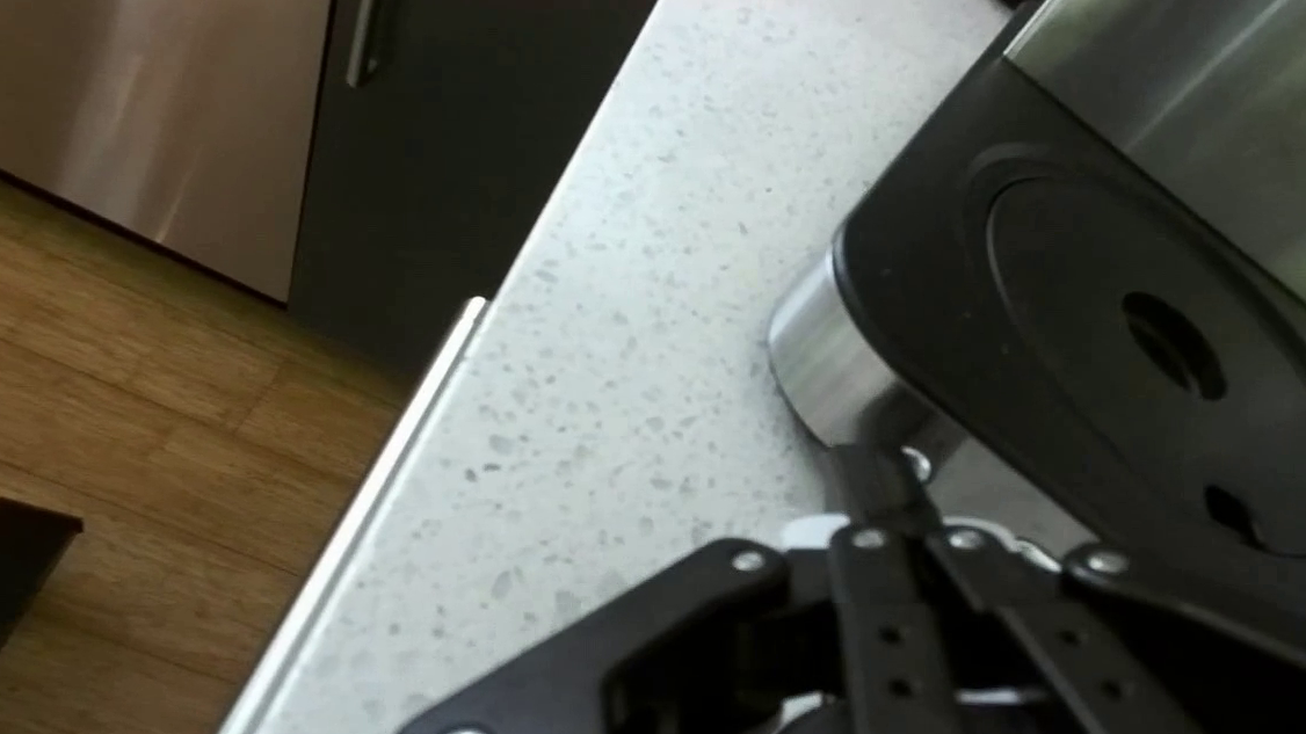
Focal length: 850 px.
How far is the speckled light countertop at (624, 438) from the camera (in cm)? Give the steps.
Actual size ≈ 7.2 cm
Edges: (462, 341), (778, 531)
Size in pixels = sqrt((778 - 462)^2 + (531 - 341)^2) = 369 px
Distance = focal length * actual size / size in pixels = 850 * 7.2 / 369 = 16.6 cm
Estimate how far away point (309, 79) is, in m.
0.821
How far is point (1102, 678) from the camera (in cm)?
9.0
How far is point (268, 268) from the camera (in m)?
1.037
